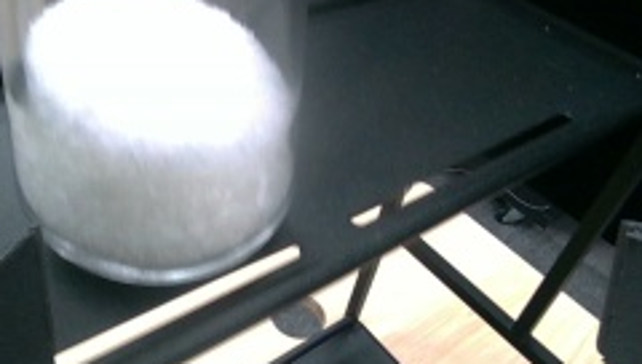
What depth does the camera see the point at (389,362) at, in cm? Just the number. 46.7
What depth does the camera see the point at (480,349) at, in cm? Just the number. 49.7
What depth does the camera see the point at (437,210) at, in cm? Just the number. 18.4
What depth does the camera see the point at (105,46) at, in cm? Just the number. 12.9
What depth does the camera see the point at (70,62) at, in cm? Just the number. 12.9
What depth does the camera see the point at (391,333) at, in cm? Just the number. 49.4
